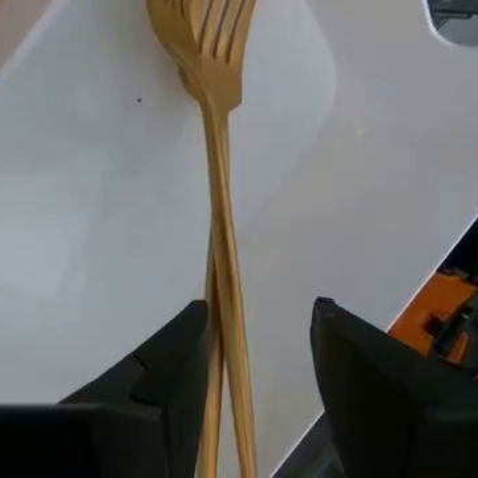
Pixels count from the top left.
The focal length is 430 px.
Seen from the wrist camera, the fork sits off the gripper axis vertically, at 70 mm up.
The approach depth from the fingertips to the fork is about 38 mm.
